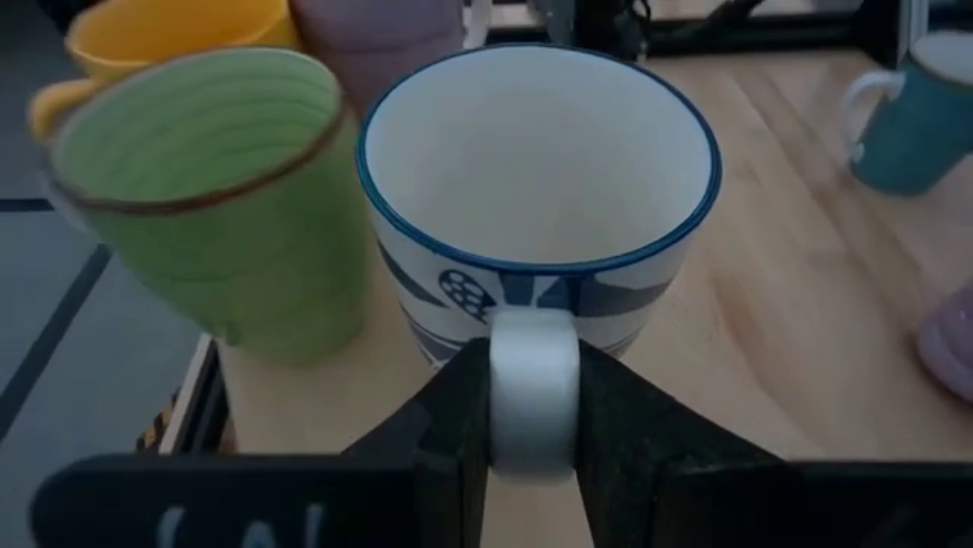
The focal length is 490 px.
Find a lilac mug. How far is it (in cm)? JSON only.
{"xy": [373, 38], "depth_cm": 22.1}
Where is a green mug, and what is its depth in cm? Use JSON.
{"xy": [204, 175], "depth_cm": 18.1}
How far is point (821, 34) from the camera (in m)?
0.654
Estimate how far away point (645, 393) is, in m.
0.078
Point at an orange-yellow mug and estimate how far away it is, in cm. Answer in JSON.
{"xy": [129, 32], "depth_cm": 21.5}
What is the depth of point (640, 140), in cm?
14.1
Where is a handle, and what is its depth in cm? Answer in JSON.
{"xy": [535, 358], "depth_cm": 9.1}
